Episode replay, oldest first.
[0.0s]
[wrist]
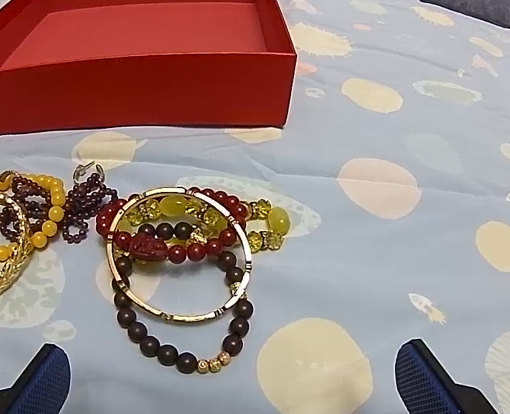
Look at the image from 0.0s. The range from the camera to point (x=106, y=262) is 0.174 meters.
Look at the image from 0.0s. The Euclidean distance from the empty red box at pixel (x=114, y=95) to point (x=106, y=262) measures 0.102 meters.
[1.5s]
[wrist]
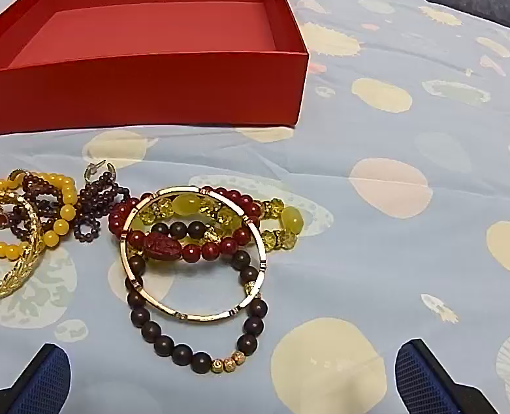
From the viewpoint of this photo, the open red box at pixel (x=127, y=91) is 0.219 meters away.
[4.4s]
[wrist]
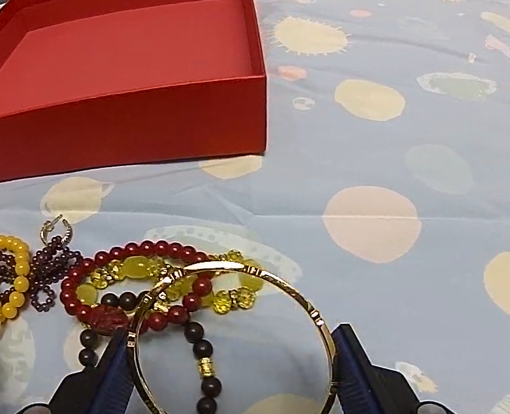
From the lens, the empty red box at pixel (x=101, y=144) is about 0.205 meters away.
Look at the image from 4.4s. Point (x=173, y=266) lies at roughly 0.177 meters from the camera.
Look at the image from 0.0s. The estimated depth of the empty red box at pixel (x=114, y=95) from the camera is 0.218 meters.
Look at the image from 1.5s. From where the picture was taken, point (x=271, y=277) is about 0.175 meters away.
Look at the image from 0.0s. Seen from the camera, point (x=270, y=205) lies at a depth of 0.199 meters.
